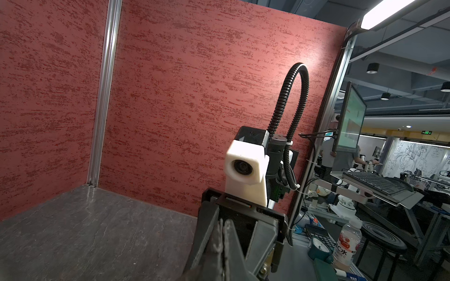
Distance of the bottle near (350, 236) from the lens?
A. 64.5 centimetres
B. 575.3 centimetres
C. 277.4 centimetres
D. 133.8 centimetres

A.

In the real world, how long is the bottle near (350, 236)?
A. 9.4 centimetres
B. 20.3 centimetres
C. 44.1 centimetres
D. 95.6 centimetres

B.

